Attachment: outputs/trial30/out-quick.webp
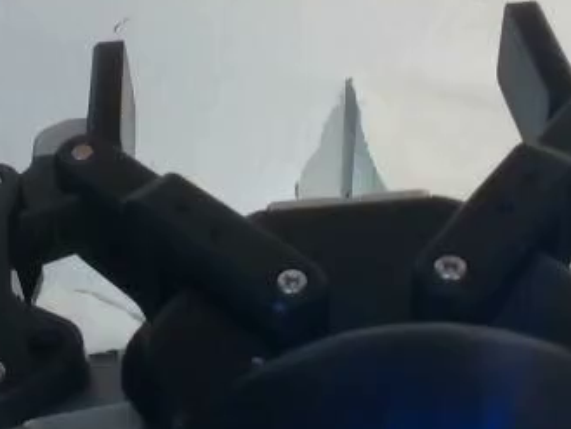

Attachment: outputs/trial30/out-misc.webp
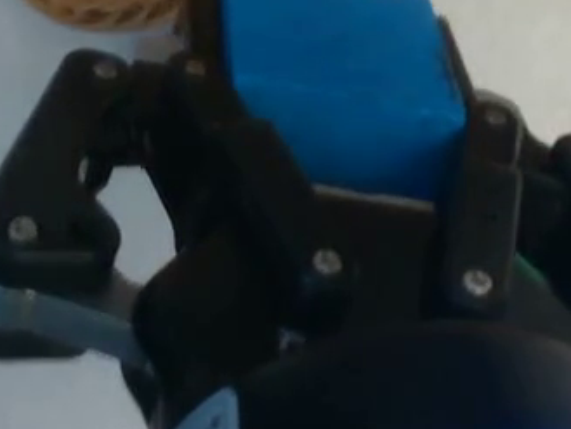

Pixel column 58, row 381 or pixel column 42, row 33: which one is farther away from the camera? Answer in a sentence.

Of pixel column 58, row 381 and pixel column 42, row 33, the camera is farther from pixel column 58, row 381.

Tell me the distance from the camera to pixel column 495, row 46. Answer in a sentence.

The depth at pixel column 495, row 46 is 16.9 inches.

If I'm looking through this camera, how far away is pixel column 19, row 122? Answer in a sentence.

The depth of pixel column 19, row 122 is 17.6 inches.

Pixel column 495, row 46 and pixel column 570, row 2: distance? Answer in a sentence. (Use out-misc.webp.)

The distance separating pixel column 495, row 46 and pixel column 570, row 2 is roughly 1.2 inches.

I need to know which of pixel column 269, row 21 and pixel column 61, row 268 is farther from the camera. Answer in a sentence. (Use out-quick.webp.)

Of pixel column 269, row 21 and pixel column 61, row 268, the more remote from the camera is pixel column 61, row 268.

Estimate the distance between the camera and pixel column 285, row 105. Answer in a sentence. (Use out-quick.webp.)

Pixel column 285, row 105 lies at roughly 28.3 inches from the camera.

